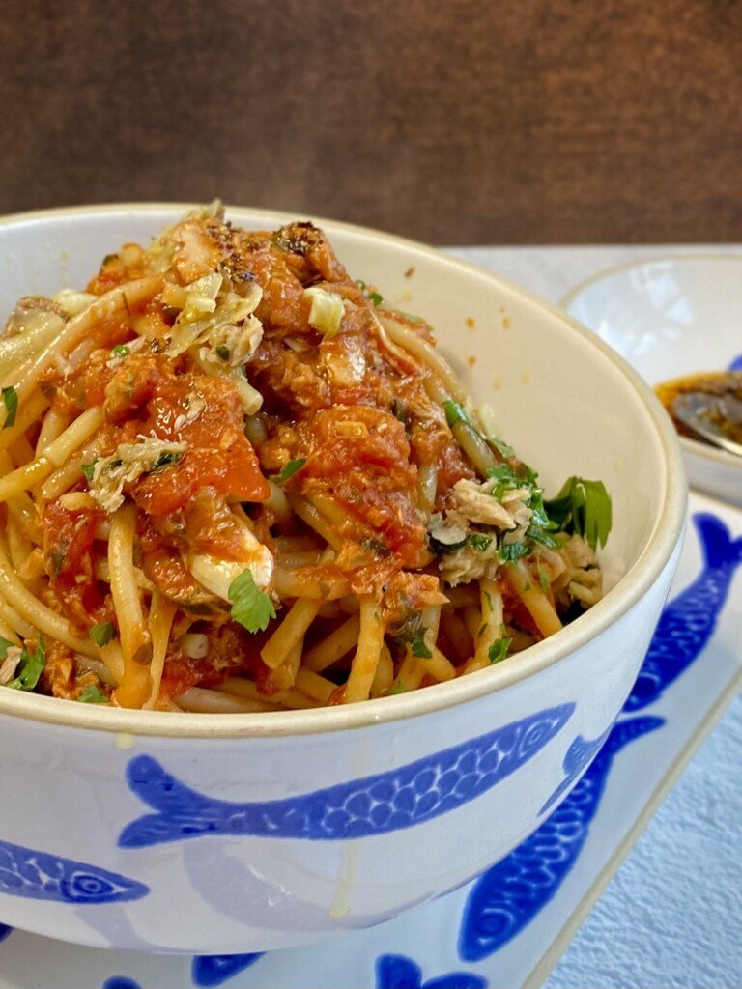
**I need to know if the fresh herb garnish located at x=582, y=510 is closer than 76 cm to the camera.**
yes

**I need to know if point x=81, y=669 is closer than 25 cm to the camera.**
no

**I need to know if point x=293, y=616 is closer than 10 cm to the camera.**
no

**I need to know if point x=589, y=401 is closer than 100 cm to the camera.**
yes

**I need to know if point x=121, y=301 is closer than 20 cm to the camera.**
no

